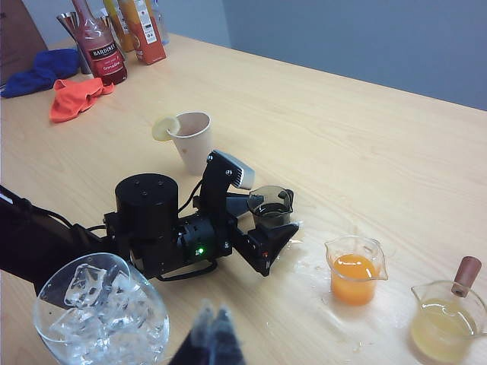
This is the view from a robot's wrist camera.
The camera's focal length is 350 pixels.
Prompt: Suppose the ice-filled goblet gets nudged to the left in the picture; would it end up more centred?
Response: No

Prompt: Would shoving the ice-filled goblet leftward bring it closer to the middle of the picture?
Response: No

